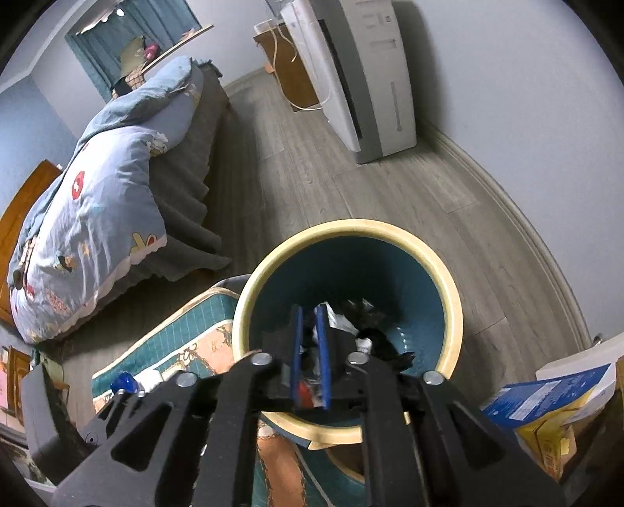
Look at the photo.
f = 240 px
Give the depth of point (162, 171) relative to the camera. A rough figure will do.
54 centimeters
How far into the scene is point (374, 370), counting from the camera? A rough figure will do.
7 centimeters
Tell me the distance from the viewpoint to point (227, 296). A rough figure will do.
36 centimeters
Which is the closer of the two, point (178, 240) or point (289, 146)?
point (178, 240)
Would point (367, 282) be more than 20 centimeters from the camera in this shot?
yep
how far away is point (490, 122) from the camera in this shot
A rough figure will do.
36 centimeters
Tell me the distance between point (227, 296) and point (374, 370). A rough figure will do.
33 centimeters
